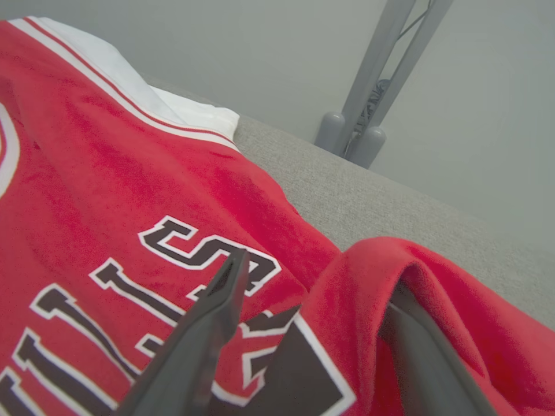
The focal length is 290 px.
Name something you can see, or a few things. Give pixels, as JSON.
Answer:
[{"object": "jersey", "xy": [104, 190]}]

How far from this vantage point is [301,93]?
1.579 ft

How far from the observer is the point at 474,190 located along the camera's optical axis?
478mm

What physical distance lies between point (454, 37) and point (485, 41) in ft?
0.122

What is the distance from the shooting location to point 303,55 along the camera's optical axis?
1.440 ft

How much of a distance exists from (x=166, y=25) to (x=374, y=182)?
45.4 centimetres

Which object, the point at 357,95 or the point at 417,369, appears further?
the point at 357,95

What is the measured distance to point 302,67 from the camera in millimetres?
452

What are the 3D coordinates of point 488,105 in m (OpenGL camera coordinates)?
(0.297, 0.146, -0.384)

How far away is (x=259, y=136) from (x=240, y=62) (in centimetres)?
31.3

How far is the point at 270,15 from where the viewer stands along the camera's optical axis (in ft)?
1.372

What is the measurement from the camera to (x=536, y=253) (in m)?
0.226

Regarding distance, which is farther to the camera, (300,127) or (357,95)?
(300,127)

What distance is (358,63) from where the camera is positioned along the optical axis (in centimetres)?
41.6

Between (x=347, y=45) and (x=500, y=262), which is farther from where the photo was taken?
(x=347, y=45)

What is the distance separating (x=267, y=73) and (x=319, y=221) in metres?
0.374

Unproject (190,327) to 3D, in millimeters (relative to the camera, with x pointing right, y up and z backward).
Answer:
(-22, -30, -71)

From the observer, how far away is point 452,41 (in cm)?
35.8
